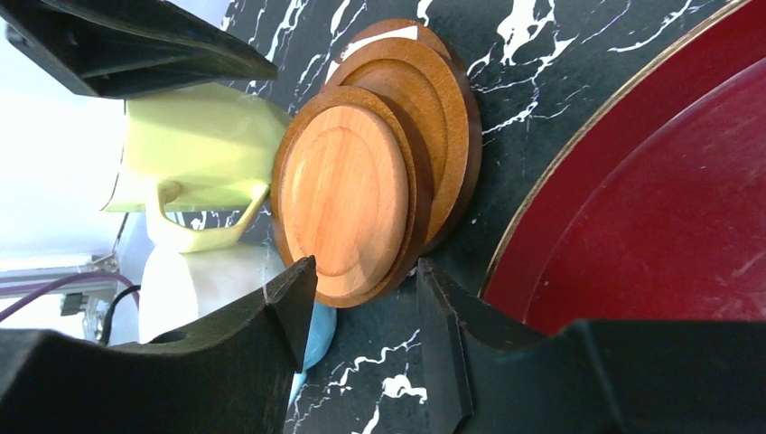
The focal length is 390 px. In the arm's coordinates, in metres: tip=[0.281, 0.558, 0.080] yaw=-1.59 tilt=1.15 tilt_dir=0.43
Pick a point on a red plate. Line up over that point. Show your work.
Red plate: at (634, 243)
Spot straight below the gripper: (383, 266)
Error right in the picture ≈ 0.080 m
Error up in the picture ≈ 0.008 m
Picture right, in the arm's axes = (cos(yaw), sin(yaw)) = (cos(-1.59), sin(-1.59)) = (-0.019, -1.000)
Picture up, in the arm's axes = (-sin(yaw), cos(yaw)) = (1.000, -0.019)
Move = error right × picture right + error up × picture up = 0.080 × (-0.019, -1.000) + 0.008 × (1.000, -0.019) = (0.006, -0.080) m
Target = tip + move = (0.281, 0.558) + (0.006, -0.080) = (0.287, 0.478) m
Distance to move = √(0.006² + (-0.080)²) = 0.080 m
Lined up to begin with (within 0.02 m)? 0.080 ≥ 0.02, so no
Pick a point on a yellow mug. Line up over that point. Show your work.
Yellow mug: at (203, 130)
Spot straight below the gripper: (383, 266)
Error right in the picture ≈ -0.089 m
Error up in the picture ≈ 0.068 m
Picture right, in the arm's axes = (cos(yaw), sin(yaw)) = (cos(-1.59), sin(-1.59)) = (-0.019, -1.000)
Picture up, in the arm's axes = (-sin(yaw), cos(yaw)) = (1.000, -0.019)
Move = error right × picture right + error up × picture up = -0.089 × (-0.019, -1.000) + 0.068 × (1.000, -0.019) = (0.070, 0.088) m
Target = tip + move = (0.281, 0.558) + (0.070, 0.088) = (0.351, 0.646) m
Distance to move = √(0.070² + 0.088²) = 0.112 m
Lined up to begin with (within 0.02 m)? 0.112 ≥ 0.02, so no
